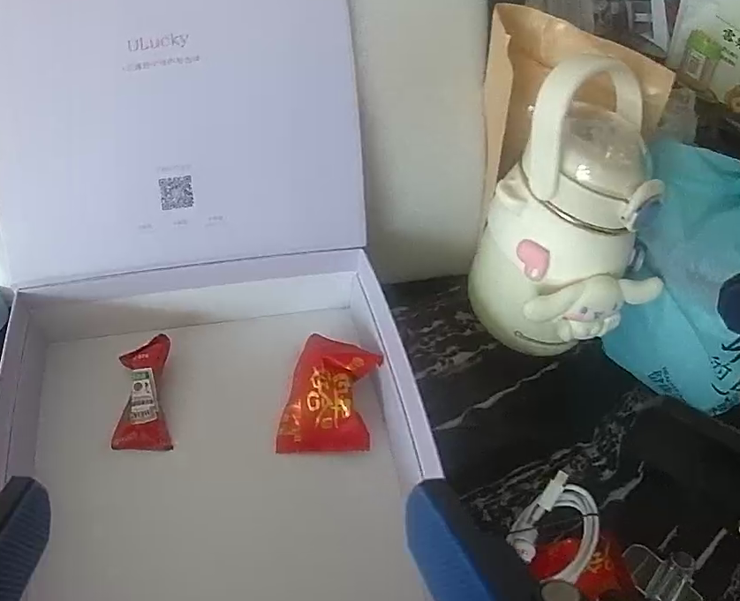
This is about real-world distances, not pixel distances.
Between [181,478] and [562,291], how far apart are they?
0.241 m

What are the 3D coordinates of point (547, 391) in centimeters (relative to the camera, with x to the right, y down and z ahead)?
(12.6, 6.0, 36.3)

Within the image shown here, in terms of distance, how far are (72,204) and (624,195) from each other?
0.313m

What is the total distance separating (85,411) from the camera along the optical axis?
0.968 ft

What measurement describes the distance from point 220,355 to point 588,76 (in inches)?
10.93

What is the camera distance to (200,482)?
0.918 feet

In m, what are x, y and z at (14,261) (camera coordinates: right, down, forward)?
(-0.211, -0.026, 0.276)

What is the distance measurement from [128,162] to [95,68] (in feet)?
0.198

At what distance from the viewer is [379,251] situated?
375mm

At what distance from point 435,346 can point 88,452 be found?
0.776 ft

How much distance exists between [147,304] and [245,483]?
130 millimetres

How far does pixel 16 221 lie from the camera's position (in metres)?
0.269

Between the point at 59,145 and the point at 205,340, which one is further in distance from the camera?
the point at 205,340

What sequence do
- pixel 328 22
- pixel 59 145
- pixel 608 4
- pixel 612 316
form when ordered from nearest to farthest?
pixel 59 145 < pixel 328 22 < pixel 612 316 < pixel 608 4

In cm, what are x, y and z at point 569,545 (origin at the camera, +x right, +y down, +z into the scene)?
(11.6, 12.8, 26.2)

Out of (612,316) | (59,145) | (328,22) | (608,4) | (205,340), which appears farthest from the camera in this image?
(608,4)

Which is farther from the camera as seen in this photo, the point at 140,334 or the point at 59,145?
the point at 140,334

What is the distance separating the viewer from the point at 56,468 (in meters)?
0.267

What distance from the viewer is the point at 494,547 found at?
0.300ft

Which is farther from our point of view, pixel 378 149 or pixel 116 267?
pixel 378 149

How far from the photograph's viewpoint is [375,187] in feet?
1.137

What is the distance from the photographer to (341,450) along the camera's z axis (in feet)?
1.006

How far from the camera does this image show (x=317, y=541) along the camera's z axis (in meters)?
0.271
